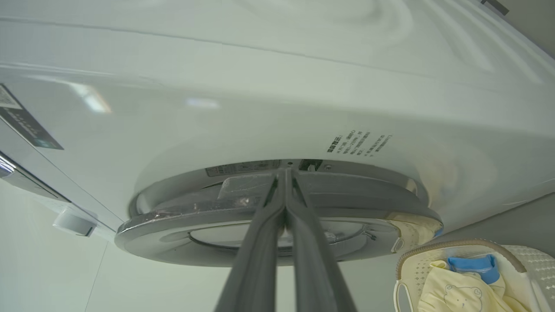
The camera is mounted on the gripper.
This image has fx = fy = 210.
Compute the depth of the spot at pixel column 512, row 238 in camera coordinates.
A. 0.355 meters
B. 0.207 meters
A
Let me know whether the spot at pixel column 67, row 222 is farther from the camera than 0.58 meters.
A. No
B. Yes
A
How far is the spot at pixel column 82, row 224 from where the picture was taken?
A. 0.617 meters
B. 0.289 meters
B
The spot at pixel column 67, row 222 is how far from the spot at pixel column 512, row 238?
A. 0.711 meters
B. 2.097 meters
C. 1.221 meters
A
